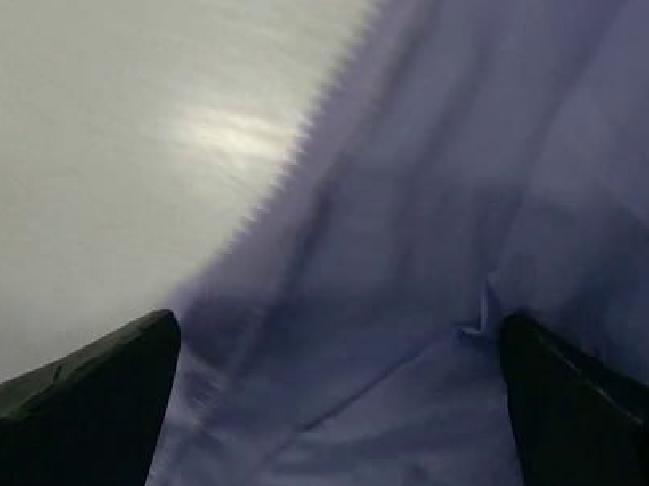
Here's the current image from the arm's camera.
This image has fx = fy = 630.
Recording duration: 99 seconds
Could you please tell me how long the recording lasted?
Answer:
The recording lasted 99 seconds.
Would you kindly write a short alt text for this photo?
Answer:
A close-up of creased, purplish-blue cloth with a jagged edge on a pale, shiny surface, with two dark gripper fingers in the lower corners.
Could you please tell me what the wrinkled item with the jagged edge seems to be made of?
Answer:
It seems to be made of a thin, fabric-like material.
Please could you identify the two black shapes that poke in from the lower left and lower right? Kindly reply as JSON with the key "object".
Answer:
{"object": "gripper fingers"}
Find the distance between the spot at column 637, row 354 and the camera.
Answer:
Roughly 12.7 cm
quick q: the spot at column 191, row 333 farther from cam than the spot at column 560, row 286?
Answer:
Yes
